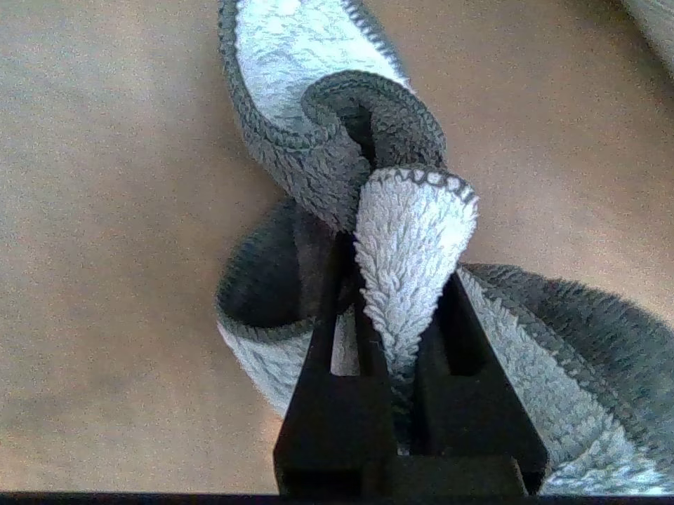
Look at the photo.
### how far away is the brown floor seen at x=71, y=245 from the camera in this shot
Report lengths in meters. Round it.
0.14 meters

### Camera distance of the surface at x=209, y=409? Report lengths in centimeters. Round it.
16 centimeters

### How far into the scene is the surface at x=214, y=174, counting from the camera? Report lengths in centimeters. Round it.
15 centimeters

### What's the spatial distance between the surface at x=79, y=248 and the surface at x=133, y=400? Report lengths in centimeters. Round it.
5 centimeters

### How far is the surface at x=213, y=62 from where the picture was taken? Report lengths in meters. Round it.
0.15 meters

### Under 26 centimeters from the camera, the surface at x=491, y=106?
yes

